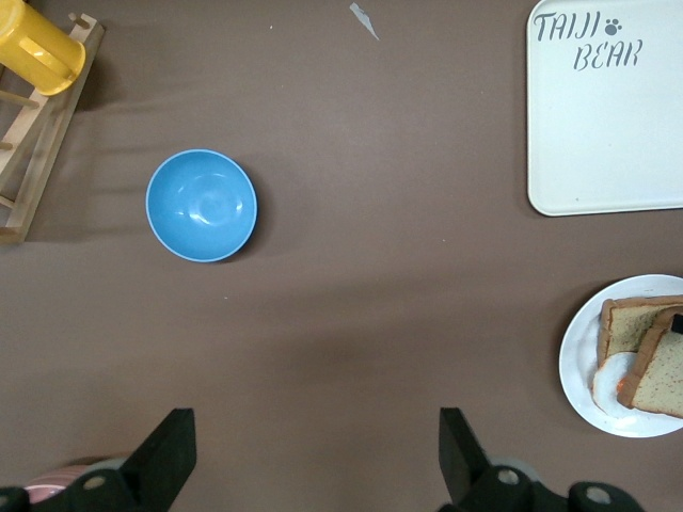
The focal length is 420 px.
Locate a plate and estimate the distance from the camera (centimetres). column 582, row 357, 55.2 centimeters
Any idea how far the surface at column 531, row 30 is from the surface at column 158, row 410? Around 71.0 centimeters, point to point.
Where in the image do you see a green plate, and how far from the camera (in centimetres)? I can't find the green plate in this picture.
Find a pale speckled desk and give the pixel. I can't spot any pale speckled desk.
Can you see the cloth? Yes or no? no
